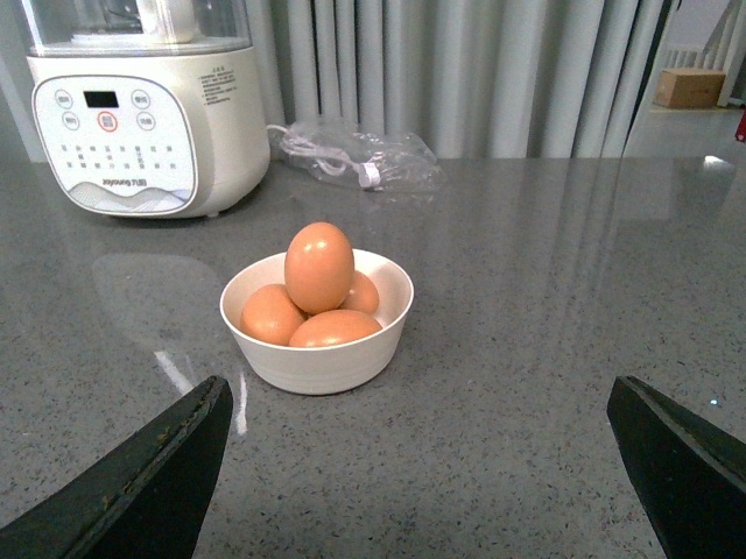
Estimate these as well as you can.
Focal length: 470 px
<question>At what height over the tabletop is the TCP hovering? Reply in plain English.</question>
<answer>The drop is 12.5cm.</answer>
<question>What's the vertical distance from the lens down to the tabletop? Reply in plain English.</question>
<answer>The camera is at 19.5cm.</answer>
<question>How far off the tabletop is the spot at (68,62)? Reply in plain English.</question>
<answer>Its height is 16.4cm.</answer>
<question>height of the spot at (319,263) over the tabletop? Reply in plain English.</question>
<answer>It's 7.2cm up.</answer>
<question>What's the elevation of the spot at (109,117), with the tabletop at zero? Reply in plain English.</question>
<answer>It's 11.8cm up.</answer>
